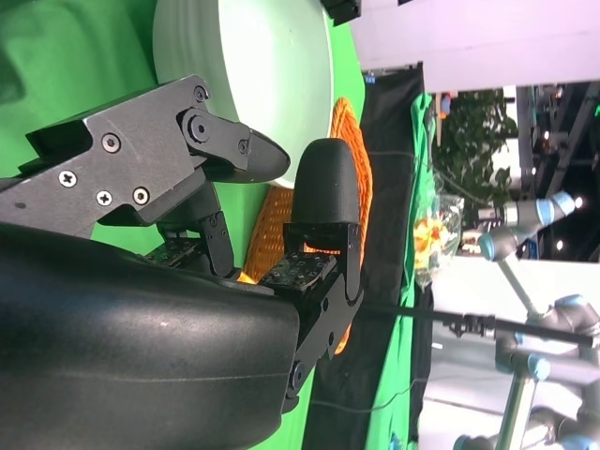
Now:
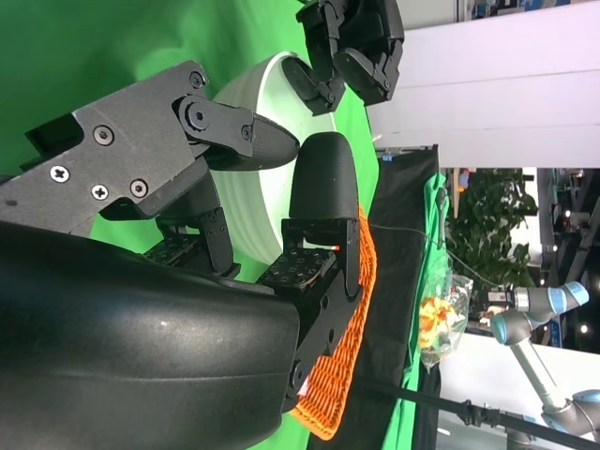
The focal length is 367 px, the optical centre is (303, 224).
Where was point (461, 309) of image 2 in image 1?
[454, 228]
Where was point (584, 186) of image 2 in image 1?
[563, 105]
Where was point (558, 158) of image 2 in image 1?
[541, 75]
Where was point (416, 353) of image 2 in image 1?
[412, 273]
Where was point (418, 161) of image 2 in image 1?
[403, 81]
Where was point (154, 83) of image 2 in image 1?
moved
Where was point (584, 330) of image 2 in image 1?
[560, 246]
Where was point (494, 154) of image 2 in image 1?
[476, 75]
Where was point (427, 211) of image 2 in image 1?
[415, 132]
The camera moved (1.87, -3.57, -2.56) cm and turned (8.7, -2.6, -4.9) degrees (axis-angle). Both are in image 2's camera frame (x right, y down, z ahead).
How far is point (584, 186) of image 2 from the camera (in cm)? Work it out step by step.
Match in image 1: (563, 105)
Lens distortion: small
Without the rotation = (563, 105) rotated by (-8.7, 2.6, 4.9) degrees = (587, 184)
Shift in x = 587 - 584 = 3 px, too small to triangulate
Depth ~ 498.9 cm
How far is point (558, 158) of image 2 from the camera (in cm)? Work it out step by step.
Match in image 1: (541, 75)
Lens distortion: small
Without the rotation = (541, 75) rotated by (-8.7, 2.6, 4.9) degrees = (563, 154)
Shift in x = 563 - 558 = 5 px, too small to triangulate
Depth ~ 264.3 cm
